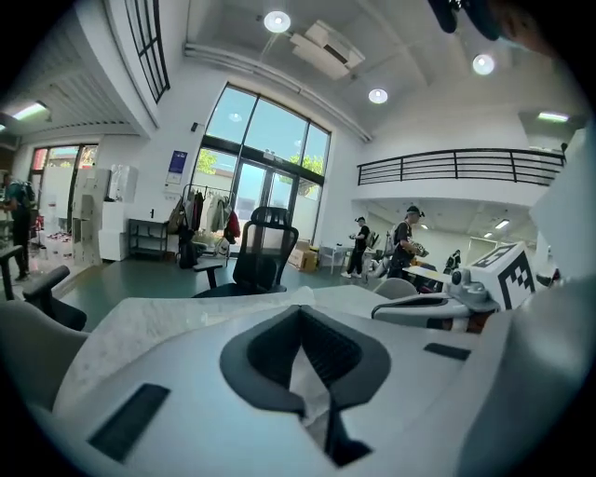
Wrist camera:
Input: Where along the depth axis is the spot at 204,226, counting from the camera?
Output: 2.42 m.
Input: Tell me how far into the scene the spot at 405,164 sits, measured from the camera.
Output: 3.07 m.
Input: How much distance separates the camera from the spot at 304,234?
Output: 4.10 m.
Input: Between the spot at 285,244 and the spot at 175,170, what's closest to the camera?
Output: The spot at 285,244.
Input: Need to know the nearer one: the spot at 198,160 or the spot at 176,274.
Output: The spot at 176,274.
